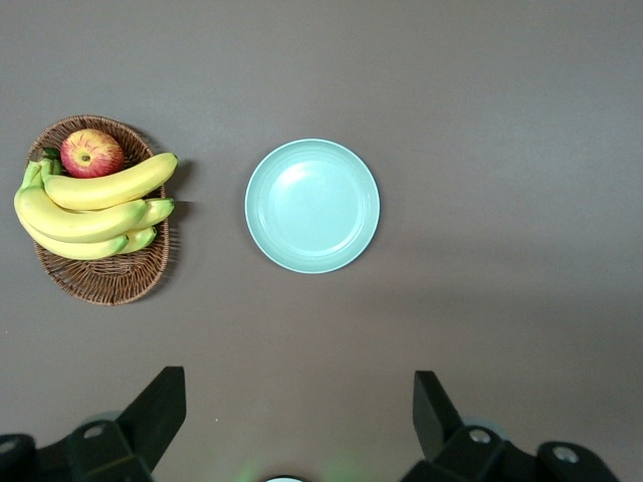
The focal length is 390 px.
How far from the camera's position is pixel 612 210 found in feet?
1.961

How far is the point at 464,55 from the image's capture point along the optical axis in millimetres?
561

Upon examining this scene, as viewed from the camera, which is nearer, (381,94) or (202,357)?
(381,94)

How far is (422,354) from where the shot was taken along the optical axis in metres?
0.637

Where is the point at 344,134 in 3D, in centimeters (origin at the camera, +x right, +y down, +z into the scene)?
(2.9, -16.6, 58.0)

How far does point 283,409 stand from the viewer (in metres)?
0.654

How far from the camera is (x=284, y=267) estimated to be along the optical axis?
614 mm

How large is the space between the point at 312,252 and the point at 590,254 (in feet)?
1.435

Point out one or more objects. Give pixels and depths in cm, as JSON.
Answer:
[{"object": "wicker basket", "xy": [111, 286], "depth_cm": 60.5}, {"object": "mint-green plate", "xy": [312, 207], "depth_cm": 59.6}]

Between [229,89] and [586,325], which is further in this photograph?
[586,325]

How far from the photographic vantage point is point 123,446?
9.8 centimetres

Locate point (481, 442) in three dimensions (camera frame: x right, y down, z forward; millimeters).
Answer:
(41, 52, 101)

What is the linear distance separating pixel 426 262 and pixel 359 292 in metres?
0.116

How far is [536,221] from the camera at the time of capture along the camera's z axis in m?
0.601

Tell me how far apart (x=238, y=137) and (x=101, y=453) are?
536 mm

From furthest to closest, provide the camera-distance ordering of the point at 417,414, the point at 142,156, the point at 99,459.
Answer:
the point at 142,156 > the point at 417,414 > the point at 99,459

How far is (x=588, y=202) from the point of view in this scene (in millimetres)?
596
